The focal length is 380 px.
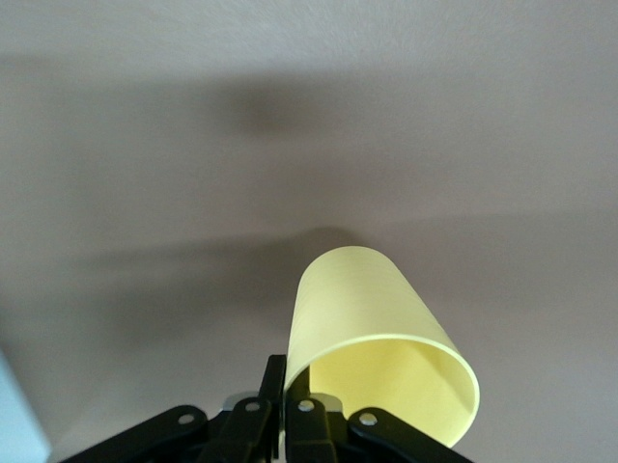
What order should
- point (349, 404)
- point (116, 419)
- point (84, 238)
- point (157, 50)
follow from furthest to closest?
point (116, 419) > point (84, 238) > point (349, 404) > point (157, 50)

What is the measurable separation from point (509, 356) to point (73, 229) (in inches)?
12.74

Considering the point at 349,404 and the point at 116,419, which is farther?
the point at 116,419

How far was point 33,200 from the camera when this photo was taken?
207 millimetres

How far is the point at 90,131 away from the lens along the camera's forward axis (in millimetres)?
192

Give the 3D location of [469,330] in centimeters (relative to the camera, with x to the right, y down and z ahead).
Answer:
(11.8, 7.1, 27.9)

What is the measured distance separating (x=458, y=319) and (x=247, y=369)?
0.162 metres

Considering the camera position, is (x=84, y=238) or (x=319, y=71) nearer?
(x=319, y=71)

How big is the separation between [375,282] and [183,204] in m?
0.118

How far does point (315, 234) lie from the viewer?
0.759 feet

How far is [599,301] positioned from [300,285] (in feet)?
0.745

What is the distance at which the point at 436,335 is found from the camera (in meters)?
0.138

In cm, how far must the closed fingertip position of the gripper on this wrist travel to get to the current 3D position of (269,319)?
9.9

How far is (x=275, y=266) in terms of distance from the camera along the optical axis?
0.241 meters

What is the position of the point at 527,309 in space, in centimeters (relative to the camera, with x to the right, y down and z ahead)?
(15.9, 5.4, 27.4)

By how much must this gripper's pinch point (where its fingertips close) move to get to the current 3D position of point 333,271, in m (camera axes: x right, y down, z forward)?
(0.022, -0.044, 0.031)

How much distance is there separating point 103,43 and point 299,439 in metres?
0.188

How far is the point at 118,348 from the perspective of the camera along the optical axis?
10.42 inches

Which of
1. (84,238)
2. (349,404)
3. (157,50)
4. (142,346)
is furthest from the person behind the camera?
(142,346)

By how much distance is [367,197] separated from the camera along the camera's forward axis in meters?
0.221

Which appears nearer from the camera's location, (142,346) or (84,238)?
(84,238)

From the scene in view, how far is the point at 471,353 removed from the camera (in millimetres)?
291

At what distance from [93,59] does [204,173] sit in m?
0.073

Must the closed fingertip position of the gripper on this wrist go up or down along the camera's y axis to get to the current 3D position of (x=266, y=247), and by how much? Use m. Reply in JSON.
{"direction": "up", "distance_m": 0.055}

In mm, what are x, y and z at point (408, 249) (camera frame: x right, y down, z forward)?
(62, 9, 241)

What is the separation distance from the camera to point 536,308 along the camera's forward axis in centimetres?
27.4

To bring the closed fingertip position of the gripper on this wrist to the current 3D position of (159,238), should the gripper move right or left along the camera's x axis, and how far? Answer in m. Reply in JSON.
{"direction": "left", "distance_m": 0.081}
